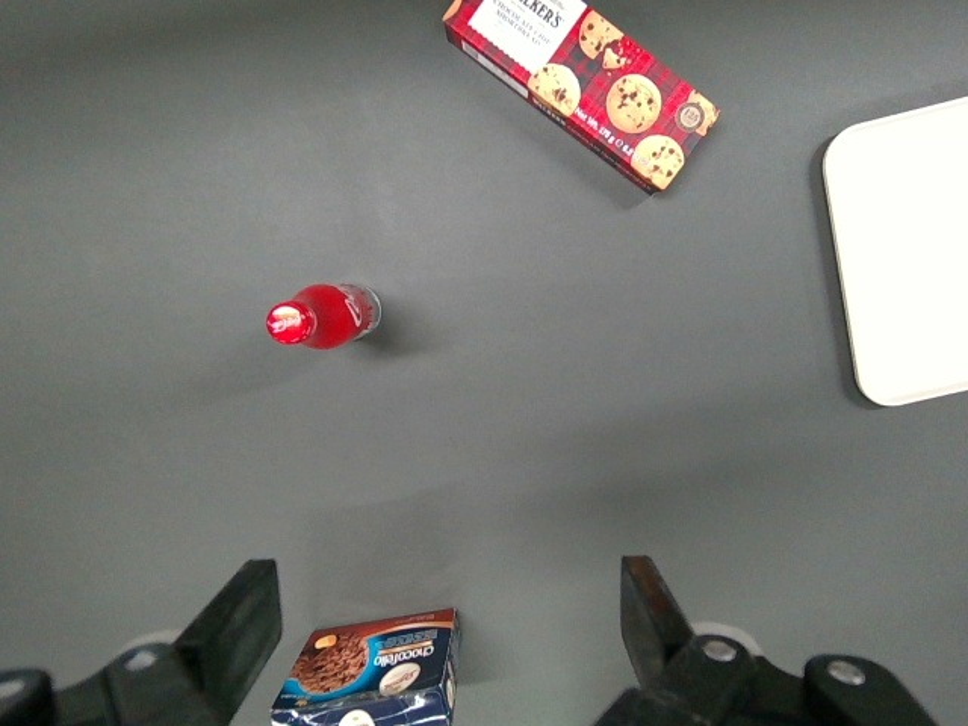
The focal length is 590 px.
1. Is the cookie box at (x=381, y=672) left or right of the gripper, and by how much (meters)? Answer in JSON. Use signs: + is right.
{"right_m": -0.077}
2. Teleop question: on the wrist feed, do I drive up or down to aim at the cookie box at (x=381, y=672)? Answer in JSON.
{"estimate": "down"}
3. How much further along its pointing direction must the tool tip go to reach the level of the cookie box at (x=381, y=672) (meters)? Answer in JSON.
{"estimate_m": 0.296}
